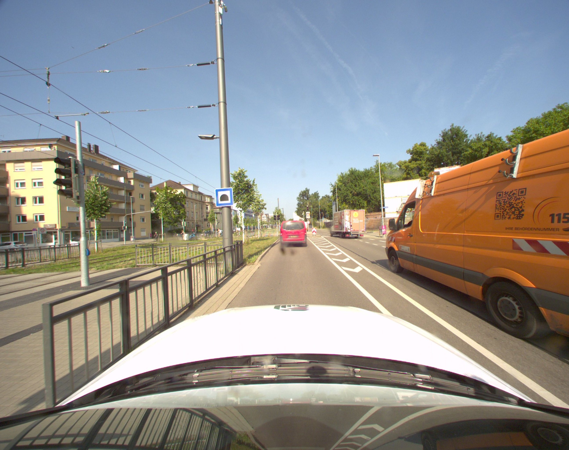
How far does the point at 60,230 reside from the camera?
112ft

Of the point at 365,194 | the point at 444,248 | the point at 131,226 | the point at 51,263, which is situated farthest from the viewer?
the point at 365,194

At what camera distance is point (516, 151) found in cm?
287

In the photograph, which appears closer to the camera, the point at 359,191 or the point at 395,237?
the point at 395,237

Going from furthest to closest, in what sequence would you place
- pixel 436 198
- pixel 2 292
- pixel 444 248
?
pixel 2 292
pixel 436 198
pixel 444 248

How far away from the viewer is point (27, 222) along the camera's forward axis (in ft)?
112

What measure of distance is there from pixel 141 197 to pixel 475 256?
2469 inches

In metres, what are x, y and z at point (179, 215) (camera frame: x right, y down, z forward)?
(-30.24, -2.13, 59.00)

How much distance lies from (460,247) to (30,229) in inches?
2116

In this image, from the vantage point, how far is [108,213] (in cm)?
1855

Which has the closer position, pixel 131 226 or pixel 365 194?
pixel 131 226

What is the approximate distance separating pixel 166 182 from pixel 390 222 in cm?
8633

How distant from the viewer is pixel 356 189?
53469mm

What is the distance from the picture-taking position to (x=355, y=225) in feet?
72.2

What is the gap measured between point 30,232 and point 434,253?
53.9 meters

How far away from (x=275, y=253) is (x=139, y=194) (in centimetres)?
5243

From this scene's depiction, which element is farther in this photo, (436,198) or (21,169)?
(21,169)

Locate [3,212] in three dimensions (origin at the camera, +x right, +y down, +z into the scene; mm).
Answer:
(-44571, -1690, 33292)

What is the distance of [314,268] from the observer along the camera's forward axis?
24.2 feet

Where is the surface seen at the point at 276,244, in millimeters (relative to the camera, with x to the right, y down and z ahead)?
(-962, 1641, 17454)

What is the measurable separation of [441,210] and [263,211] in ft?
74.5

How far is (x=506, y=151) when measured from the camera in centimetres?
306

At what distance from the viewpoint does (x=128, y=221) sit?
48288 millimetres
